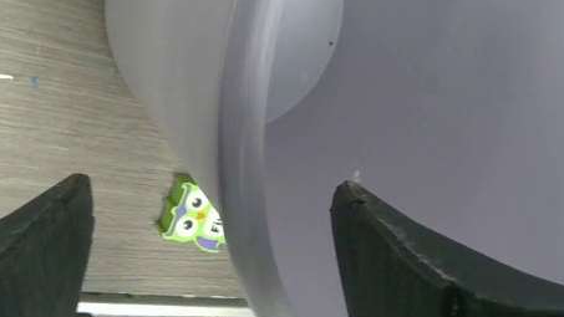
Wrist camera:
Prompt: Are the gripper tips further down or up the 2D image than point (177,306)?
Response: up

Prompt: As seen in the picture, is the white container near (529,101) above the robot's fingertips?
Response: yes

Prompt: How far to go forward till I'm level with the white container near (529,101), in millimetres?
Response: 120

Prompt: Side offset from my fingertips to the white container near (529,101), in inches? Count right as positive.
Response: 7.0

